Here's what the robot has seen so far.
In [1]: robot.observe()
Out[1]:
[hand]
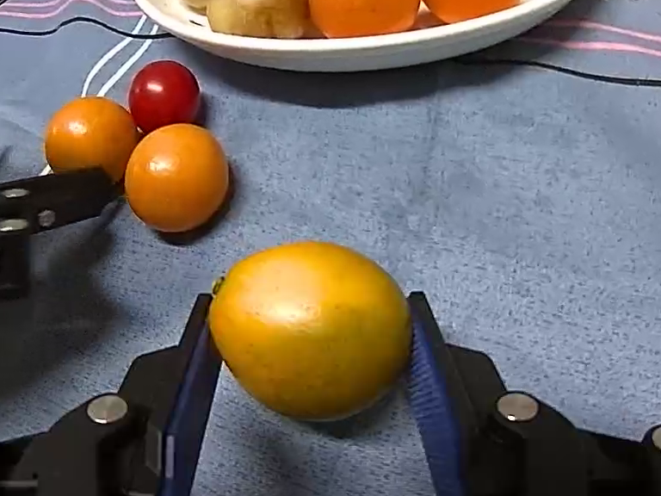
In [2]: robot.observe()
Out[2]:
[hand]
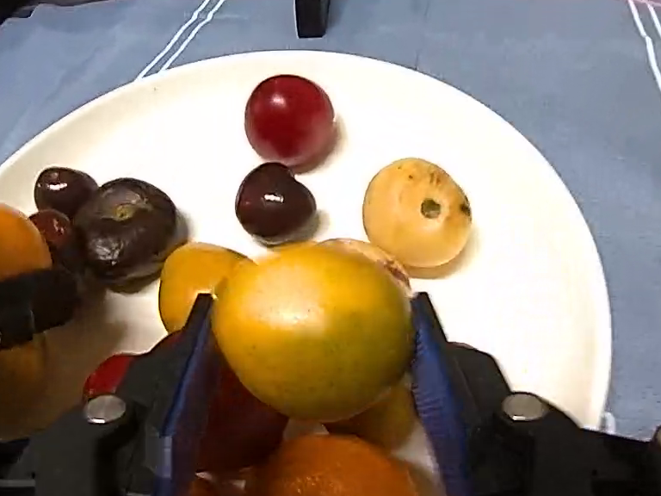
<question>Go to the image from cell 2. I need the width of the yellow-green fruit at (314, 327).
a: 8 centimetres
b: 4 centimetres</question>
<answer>b</answer>
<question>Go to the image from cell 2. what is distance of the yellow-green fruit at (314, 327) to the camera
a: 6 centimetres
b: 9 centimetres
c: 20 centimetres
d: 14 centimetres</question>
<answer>b</answer>
